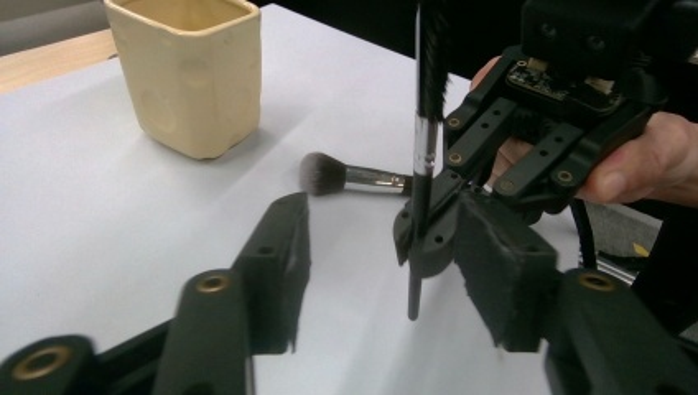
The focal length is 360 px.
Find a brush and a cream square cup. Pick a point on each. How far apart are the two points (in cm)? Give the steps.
Brush: pixel (328, 176), depth ≈ 28.4 cm
Cream square cup: pixel (188, 41), depth ≈ 22.0 cm
Difference across the image ≈ 11.5 cm
Depth difference = 28.4 - 22.0 = 6.4 cm
Distance = √(difference across the image² + depth difference²) = √(11.5² + 6.4²) = 13.2 cm
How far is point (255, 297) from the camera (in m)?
0.074
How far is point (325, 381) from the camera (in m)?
0.198
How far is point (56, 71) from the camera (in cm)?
37.5
